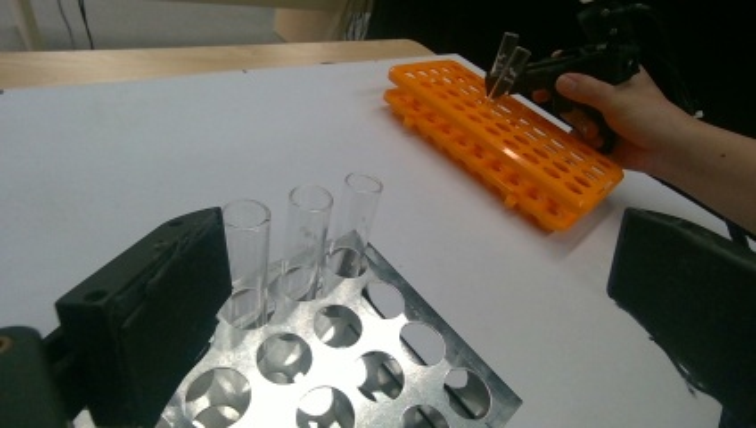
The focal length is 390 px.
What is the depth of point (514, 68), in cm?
37.3
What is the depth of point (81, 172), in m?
0.258
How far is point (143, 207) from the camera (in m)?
0.251
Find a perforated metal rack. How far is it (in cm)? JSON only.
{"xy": [355, 361], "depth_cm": 13.7}
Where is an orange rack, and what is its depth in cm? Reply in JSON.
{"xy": [551, 177], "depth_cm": 33.6}
